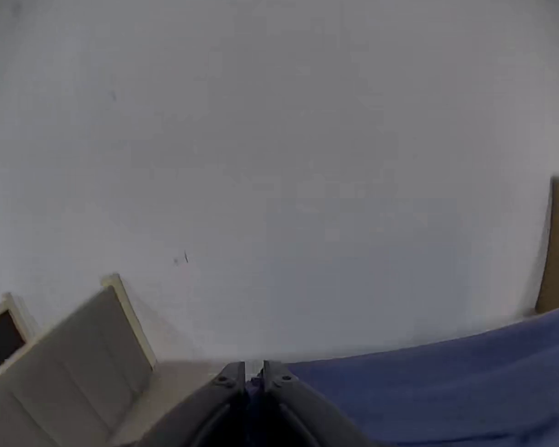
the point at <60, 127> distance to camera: 63.6 centimeters
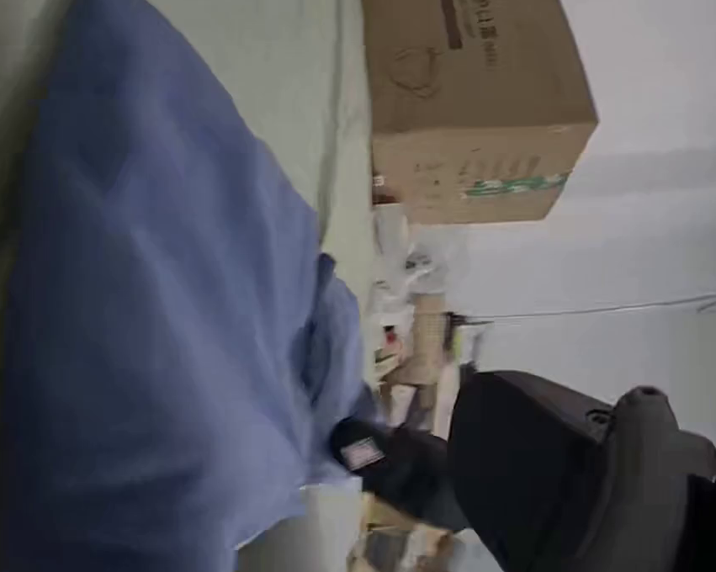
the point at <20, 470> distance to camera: 8.1 centimeters
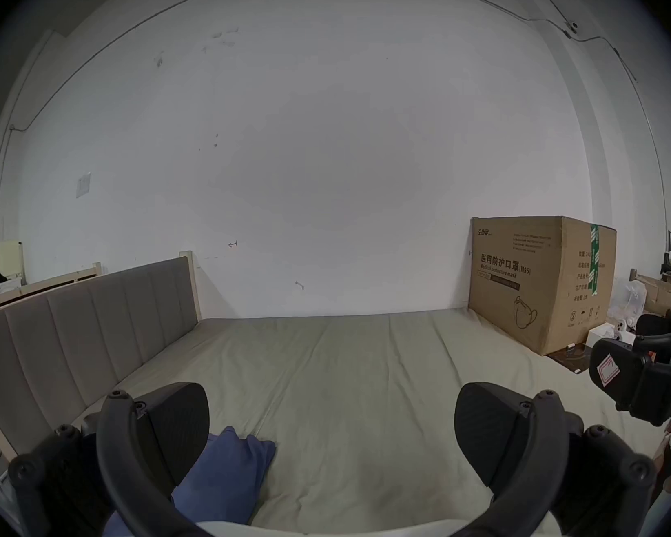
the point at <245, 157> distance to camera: 103.0 centimeters
